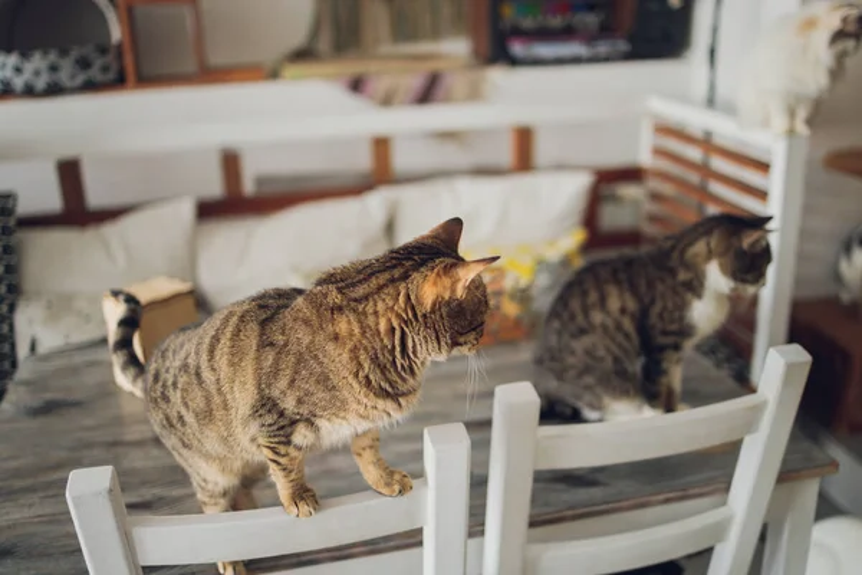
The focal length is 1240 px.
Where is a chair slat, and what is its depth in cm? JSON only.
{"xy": [275, 528], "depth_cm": 141.2}
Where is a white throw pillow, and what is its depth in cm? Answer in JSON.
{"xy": [493, 207], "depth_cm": 255.2}
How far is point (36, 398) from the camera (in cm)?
200.1
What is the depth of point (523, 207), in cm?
256.8
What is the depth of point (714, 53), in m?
2.506
